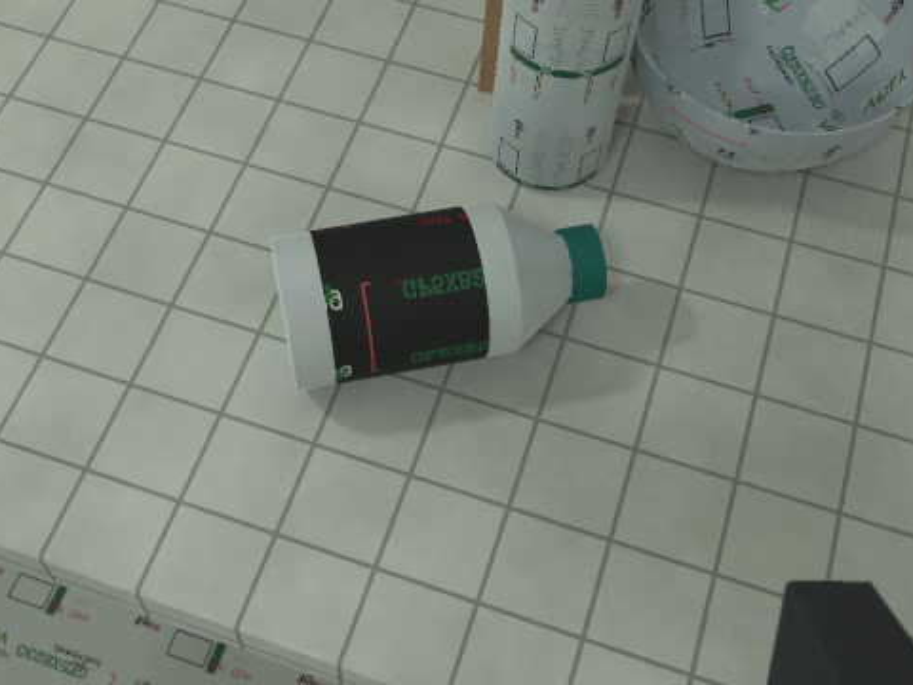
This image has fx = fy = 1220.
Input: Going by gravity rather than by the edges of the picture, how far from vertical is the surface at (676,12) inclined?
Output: Approximately 33°
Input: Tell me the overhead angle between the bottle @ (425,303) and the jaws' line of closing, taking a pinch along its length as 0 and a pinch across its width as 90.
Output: Approximately 11°
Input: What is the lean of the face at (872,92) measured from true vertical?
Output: Approximately 34°
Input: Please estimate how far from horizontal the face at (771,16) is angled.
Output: Approximately 52°
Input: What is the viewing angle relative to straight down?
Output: Approximately 30°
